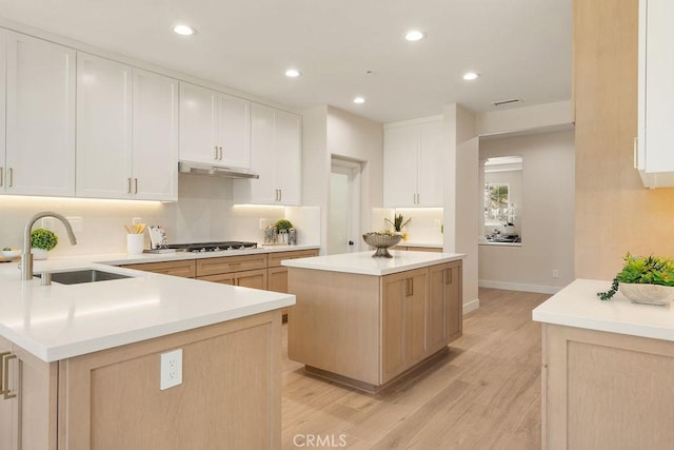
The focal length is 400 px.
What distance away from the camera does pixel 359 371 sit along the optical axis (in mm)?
2801

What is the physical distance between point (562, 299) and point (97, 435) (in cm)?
169

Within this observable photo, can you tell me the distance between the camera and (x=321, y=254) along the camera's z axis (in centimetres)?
503

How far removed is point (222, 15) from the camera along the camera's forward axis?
2.82 m

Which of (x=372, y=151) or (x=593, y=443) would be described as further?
(x=372, y=151)

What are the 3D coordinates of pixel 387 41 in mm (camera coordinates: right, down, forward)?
(406, -1488, 3236)

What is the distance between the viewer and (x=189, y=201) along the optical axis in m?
4.39

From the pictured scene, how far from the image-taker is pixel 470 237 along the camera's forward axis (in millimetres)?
5332

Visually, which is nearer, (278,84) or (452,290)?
(452,290)

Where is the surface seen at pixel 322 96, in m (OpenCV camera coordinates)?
(-0.17, -1.51, 4.67)

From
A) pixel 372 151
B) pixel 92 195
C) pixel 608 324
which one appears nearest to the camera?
pixel 608 324

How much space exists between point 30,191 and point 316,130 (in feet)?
10.2

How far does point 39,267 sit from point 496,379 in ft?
11.3

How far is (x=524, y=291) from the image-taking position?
22.0 ft

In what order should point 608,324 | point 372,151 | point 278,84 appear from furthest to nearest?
point 372,151
point 278,84
point 608,324

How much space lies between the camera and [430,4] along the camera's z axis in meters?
2.69

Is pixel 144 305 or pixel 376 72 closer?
pixel 144 305

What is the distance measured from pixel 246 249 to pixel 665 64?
12.2 ft

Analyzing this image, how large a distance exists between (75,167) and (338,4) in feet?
7.96

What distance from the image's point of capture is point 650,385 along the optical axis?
4.11ft

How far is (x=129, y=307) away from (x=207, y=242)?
3.17 meters

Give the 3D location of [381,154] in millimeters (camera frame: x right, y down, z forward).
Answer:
(672, -1059, 5980)

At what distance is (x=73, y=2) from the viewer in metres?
2.66
